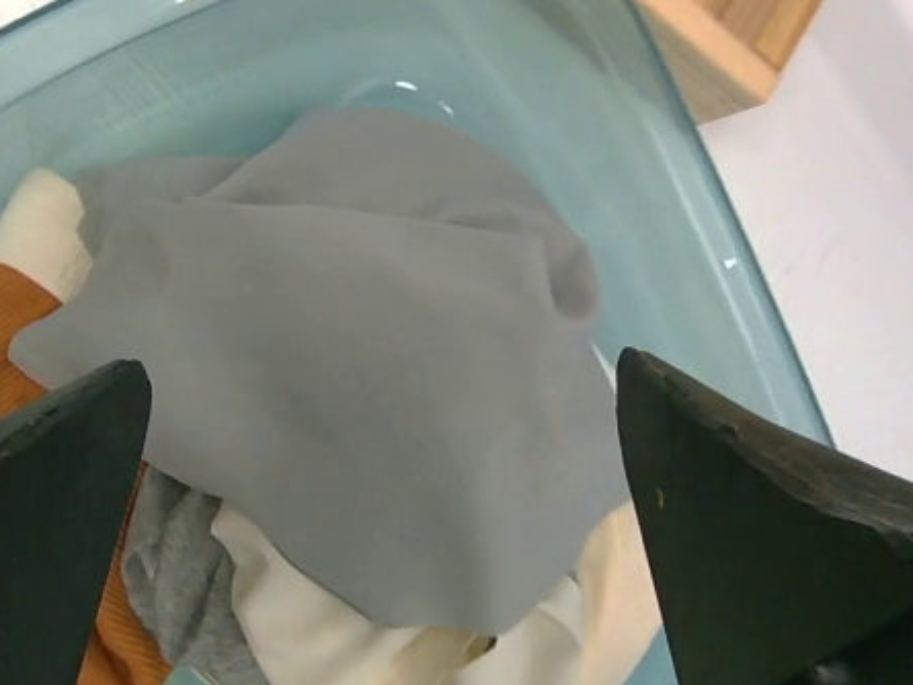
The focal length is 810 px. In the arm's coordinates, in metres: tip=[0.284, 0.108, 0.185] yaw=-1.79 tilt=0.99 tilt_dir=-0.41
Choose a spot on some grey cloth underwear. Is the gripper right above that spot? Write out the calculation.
Grey cloth underwear: pixel (355, 304)
Where the gripper would land: (318, 363)
Offset right in the picture ~ 0.011 m
Offset up in the picture ~ 0.016 m
Picture right, in the arm's axes = (cos(yaw), sin(yaw)) = (cos(-1.79), sin(-1.79)) = (-0.217, -0.976)
Picture up, in the arm's axes = (-sin(yaw), cos(yaw)) = (0.976, -0.217)
Move = offset right * picture right + offset up * picture up = 0.011 * (-0.217, -0.976) + 0.016 * (0.976, -0.217) = (0.013, -0.014) m
Target = tip + move = (0.284, 0.108) + (0.013, -0.014) = (0.297, 0.094) m
Distance to move = sqrt(0.013**2 + (-0.014)**2) = 0.019 m
Lined up (within 0.02 m)? 0.019 < 0.02, so yes
